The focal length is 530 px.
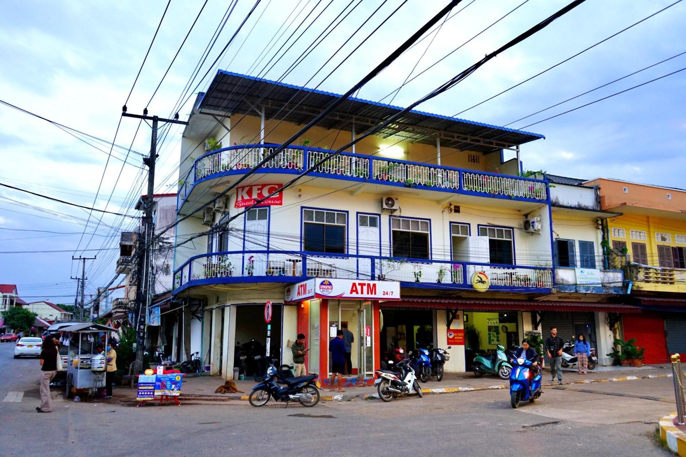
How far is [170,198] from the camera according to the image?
31219mm

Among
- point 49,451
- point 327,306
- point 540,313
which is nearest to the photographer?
point 49,451

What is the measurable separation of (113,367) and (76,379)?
988 mm

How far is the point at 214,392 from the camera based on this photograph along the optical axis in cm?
1578

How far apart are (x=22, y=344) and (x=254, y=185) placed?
2930 cm

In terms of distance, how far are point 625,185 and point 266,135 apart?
1713cm

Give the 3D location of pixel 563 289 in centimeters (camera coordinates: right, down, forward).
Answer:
(936, 261, 2242)

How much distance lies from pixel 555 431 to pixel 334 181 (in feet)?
41.2

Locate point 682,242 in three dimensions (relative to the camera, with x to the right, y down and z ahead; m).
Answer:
(17.65, 0.75, 27.50)

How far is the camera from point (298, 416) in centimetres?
1114

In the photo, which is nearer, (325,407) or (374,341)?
(325,407)

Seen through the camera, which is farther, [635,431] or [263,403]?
[263,403]

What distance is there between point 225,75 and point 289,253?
6498 mm

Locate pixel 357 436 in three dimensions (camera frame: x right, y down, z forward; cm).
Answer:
(24, 339, 860)

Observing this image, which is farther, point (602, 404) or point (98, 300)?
point (98, 300)

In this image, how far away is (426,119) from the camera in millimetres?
22000

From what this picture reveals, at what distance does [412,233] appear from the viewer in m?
21.6

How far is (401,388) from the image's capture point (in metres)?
13.7

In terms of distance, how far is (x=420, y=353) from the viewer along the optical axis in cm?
1717

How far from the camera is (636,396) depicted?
1312 centimetres

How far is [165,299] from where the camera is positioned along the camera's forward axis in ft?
83.8

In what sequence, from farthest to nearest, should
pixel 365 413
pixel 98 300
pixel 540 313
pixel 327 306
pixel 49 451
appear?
pixel 98 300 > pixel 540 313 > pixel 327 306 > pixel 365 413 > pixel 49 451

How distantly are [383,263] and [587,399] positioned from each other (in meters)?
8.72
